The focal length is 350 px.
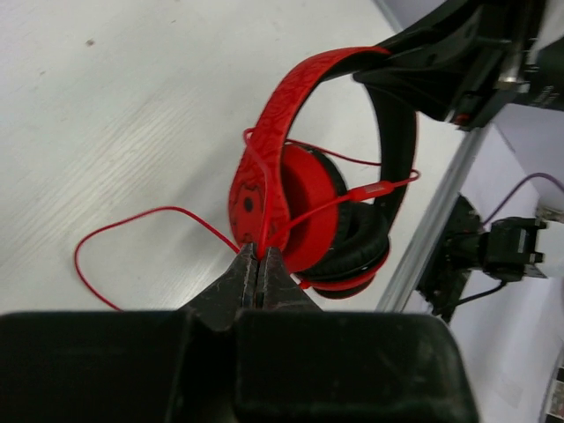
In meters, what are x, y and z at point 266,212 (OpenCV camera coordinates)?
(-0.005, -0.001, 0.196)

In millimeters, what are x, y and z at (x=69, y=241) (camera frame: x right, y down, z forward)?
(-193, 25, 321)

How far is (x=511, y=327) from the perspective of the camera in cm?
68.3

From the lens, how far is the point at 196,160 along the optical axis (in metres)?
0.39

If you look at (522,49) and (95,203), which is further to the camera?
(95,203)

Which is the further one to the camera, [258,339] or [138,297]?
[138,297]

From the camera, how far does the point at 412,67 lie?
0.22 meters

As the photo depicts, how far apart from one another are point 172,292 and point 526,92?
34.0 cm

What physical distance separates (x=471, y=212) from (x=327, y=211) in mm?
527

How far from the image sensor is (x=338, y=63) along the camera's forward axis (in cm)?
22.0

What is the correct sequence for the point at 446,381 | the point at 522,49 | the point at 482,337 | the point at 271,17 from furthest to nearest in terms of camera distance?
the point at 482,337
the point at 271,17
the point at 522,49
the point at 446,381

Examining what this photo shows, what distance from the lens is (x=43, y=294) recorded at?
0.31 meters

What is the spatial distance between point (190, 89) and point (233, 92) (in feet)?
0.17

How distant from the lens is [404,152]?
305 mm

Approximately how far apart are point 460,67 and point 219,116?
0.27m

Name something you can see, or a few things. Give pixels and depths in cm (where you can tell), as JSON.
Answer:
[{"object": "thin red cord", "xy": [267, 200]}, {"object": "ear cups", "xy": [310, 208], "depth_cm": 20.6}]

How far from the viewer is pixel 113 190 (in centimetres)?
34.3

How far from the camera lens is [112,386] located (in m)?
0.03
